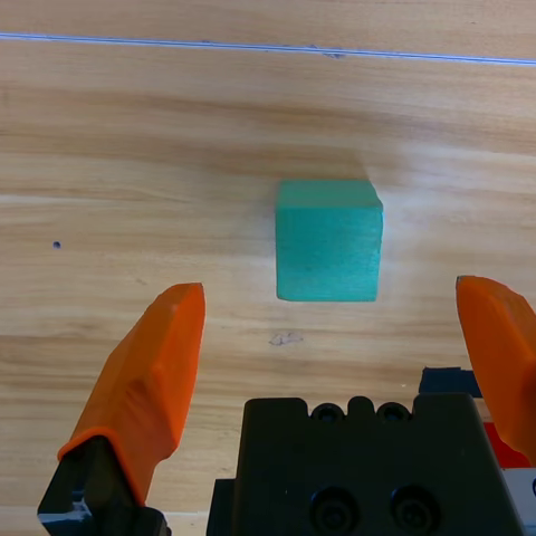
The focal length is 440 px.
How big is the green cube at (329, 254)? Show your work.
Actual size ≈ 5.2 cm
Endpoints: (329, 181), (329, 300)
Size in pixels = 300 − 181 = 119 px
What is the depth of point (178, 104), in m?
0.183
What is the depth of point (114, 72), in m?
0.177
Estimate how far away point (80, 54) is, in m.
0.174
